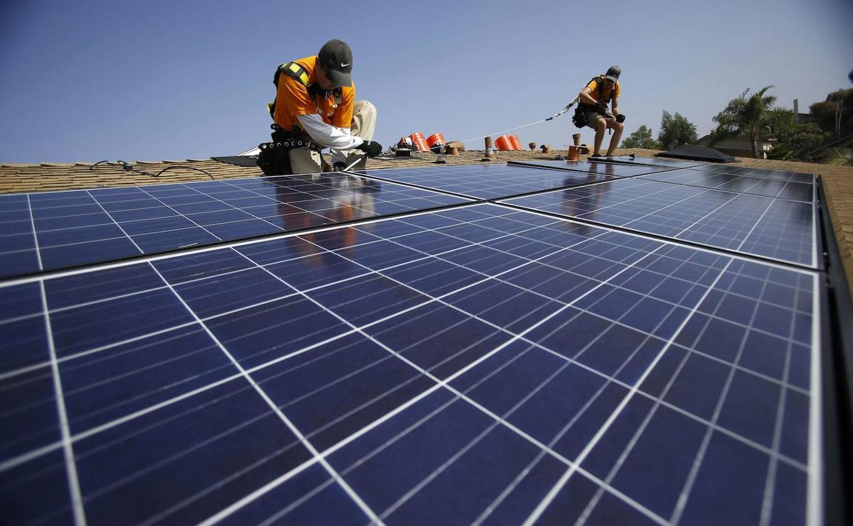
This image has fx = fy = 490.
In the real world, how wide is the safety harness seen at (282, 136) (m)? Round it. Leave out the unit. 0.4
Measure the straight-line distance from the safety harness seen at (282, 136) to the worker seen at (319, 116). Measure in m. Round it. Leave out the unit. 0.4
